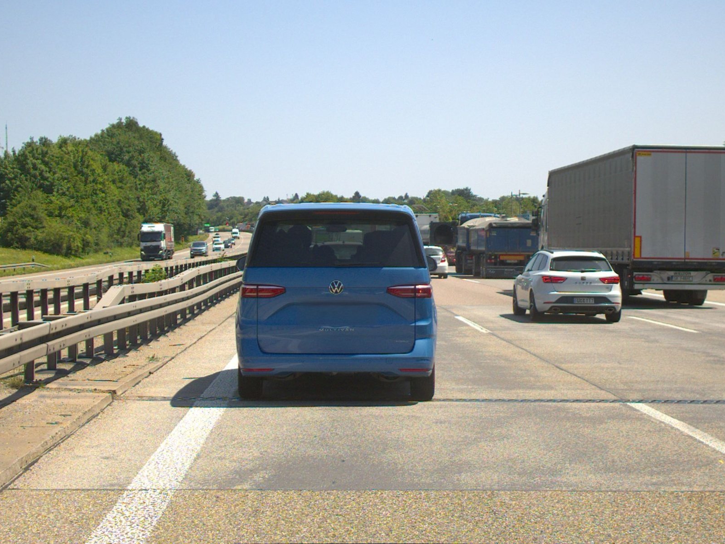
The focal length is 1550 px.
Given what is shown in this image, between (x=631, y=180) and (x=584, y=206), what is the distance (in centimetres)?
672

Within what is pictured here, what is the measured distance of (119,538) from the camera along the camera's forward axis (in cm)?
785

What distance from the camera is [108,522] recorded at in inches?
325

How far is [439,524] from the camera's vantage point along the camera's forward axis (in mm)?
8251

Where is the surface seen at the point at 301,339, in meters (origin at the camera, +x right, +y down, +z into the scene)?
(-0.54, 0.60, 13.83)

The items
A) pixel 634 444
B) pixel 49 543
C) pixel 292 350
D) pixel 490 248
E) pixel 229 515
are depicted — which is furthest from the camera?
pixel 490 248

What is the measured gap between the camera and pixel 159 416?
13073mm

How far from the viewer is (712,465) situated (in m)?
10.5

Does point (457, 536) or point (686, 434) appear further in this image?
point (686, 434)

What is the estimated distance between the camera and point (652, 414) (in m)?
13.6

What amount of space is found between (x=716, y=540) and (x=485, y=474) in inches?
88.2

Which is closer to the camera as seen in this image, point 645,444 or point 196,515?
point 196,515

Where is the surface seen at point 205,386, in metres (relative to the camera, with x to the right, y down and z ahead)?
(-1.60, 1.16, 15.74)

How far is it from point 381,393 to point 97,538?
752 centimetres

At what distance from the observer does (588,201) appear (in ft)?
151

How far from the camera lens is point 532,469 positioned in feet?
33.6

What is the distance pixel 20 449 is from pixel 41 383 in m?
4.34

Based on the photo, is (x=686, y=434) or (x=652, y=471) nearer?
(x=652, y=471)

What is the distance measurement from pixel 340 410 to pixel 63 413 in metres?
2.44

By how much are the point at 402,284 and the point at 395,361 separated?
0.68 m

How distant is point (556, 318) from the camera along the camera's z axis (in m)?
30.2

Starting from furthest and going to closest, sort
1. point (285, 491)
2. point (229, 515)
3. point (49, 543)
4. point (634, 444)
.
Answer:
point (634, 444)
point (285, 491)
point (229, 515)
point (49, 543)

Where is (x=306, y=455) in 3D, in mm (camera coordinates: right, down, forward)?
(-388, 1272, 10837)
